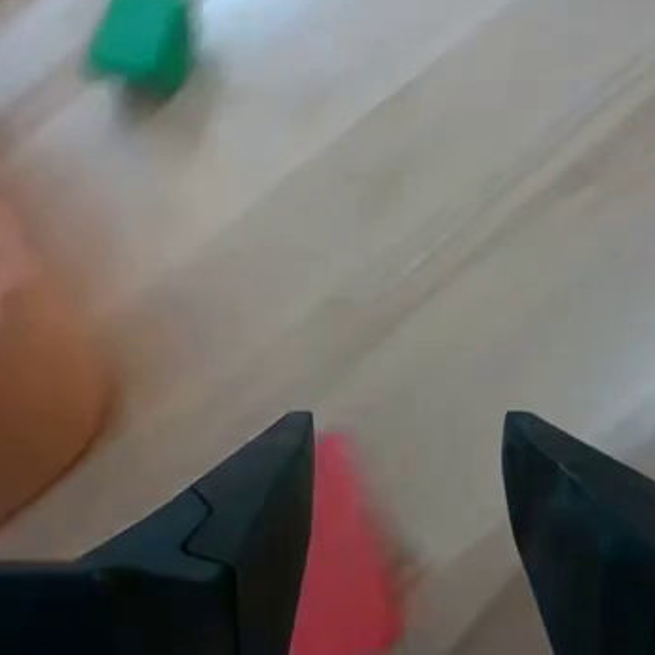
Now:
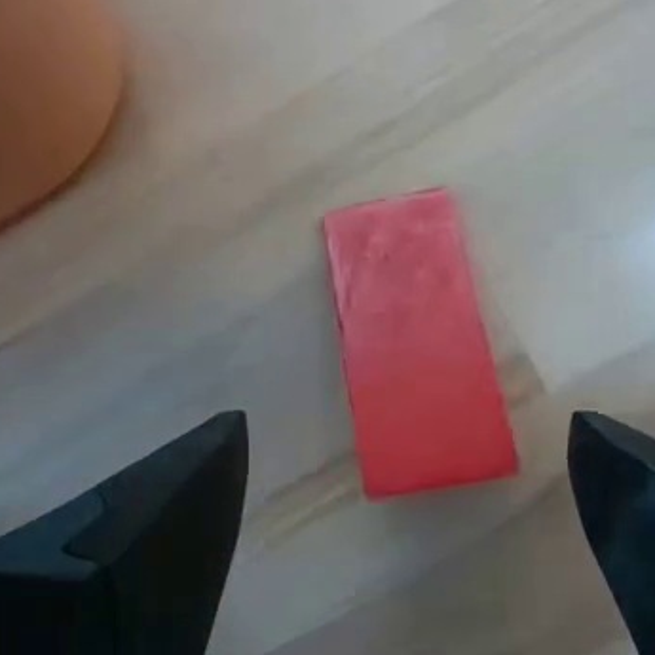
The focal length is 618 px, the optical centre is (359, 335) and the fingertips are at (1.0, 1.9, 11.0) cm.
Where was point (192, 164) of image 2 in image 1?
[163, 434]
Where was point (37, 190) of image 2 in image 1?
[51, 473]
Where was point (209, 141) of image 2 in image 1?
[175, 416]
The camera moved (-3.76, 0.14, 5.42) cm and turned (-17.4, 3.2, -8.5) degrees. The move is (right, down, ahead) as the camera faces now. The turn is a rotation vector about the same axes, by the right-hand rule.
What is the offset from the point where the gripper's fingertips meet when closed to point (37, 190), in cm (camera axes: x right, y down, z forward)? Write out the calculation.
Same point in image 1: (51, 473)
Lens distortion: small
Corrected for the turn = (51, 473) rotated by (17.4, -3.2, 8.5) degrees = (6, 234)
Parallax in y = 234 − 190 = 44 px
Pixels from centre = 234 − 335 = -101 px
Depth = (focal length × move down − pixels from centre × move ahead) / parallax = (618 × 0.14 − (-101) × 5.42) / 44 = (86.52 − (-547.42)) / 44 = 633.94 / 44 = 14.4 cm
Right of the camera = (x − centre x) × depth / focal length = (37 − 359) × 14.4 / 618 = -7.5 cm
Down from the camera = (y − centre y) × depth / focal length = (190 − 335) × 14.4 / 618 = -3.4 cm
From the fingertips = (right, down, depth) − fingertips = (-7.5, -3.4, 14.4) − (1.0, 1.9, 11.0) = (-8.5, -5.3, 3.4) cm
Would the fingertips close on that exact spot? no
